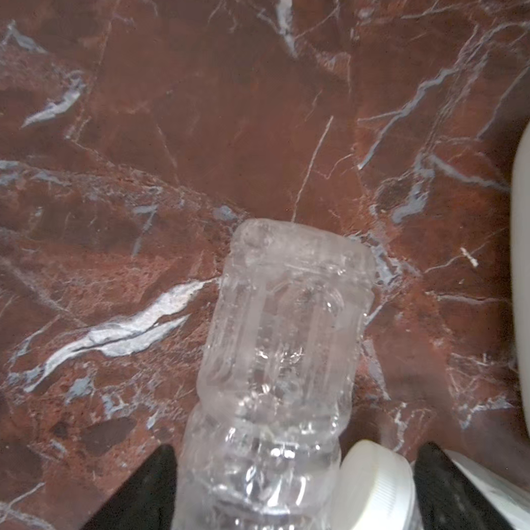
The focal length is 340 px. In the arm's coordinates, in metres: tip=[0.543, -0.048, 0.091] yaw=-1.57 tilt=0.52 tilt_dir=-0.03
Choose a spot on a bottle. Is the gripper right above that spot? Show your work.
Bottle: at (253, 466)
Going straight down, the gripper lands at: (292, 434)
Gap right in the image ≈ -0.013 m
Gap up in the image ≈ -0.009 m
Image right, in the arm's axes = (cos(yaw), sin(yaw)) = (cos(-1.57), sin(-1.57)) = (0.001, -1.000)
Image up, in the arm's axes = (-sin(yaw), cos(yaw)) = (1.000, 0.001)
Move = gap right * image right + gap up * image up = -0.013 * (0.001, -1.000) + (-0.009) * (1.000, 0.001) = (-0.009, 0.013) m
Goal = tip + move = (0.543, -0.048) + (-0.009, 0.013) = (0.534, -0.035) m
Length of the move = sqrt((-0.009)^2 + 0.013^2) = 0.016 m
Lined up (within 0.02 m)? 0.016 < 0.02, so yes
